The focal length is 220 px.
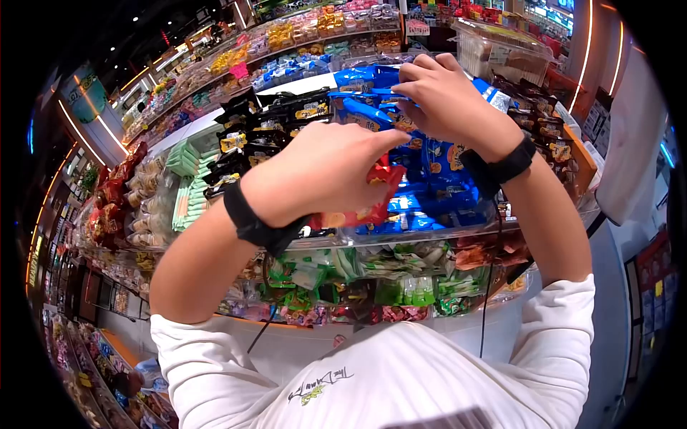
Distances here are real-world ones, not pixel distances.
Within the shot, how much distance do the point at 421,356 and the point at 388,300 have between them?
1.718ft

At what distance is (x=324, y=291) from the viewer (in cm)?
86.3

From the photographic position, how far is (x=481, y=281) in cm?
76.7

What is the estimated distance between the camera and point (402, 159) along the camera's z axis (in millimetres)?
386

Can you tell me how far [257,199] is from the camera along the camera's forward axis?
0.524ft

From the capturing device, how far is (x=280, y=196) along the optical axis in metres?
0.160

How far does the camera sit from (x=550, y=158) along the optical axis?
279 millimetres

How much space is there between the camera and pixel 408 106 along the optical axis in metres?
0.259

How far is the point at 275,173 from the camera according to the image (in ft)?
0.543

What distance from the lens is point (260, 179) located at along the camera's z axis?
16.6 centimetres

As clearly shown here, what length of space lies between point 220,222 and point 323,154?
102mm

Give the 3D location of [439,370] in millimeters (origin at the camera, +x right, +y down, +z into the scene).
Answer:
(118, 206, 224)

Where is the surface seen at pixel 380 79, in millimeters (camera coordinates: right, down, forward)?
(51, -245, 331)

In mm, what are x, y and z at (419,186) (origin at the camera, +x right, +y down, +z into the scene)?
(116, -54, 357)
